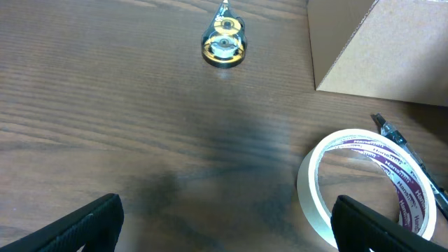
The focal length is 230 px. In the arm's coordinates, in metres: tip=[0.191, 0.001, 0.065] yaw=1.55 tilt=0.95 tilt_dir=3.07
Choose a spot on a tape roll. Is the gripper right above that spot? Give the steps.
Tape roll: pixel (358, 140)
Going straight down, the gripper lands at: (216, 223)
Gap right in the picture ≈ 0.112 m
Gap up in the picture ≈ 0.061 m
Picture right, in the arm's axes = (cos(yaw), sin(yaw)) = (cos(1.55), sin(1.55)) = (0.021, 1.000)
Picture up, in the arm's axes = (-sin(yaw), cos(yaw)) = (-1.000, 0.021)
Move = gap right × picture right + gap up × picture up = 0.112 × (0.021, 1.000) + 0.061 × (-1.000, 0.021) = (-0.059, 0.113) m
Goal = tip + move = (0.191, 0.001) + (-0.059, 0.113) = (0.132, 0.114) m
Length of the move = √((-0.059)² + 0.113²) = 0.127 m
Lined up (within 0.02 m)? 0.127 ≥ 0.02, so no
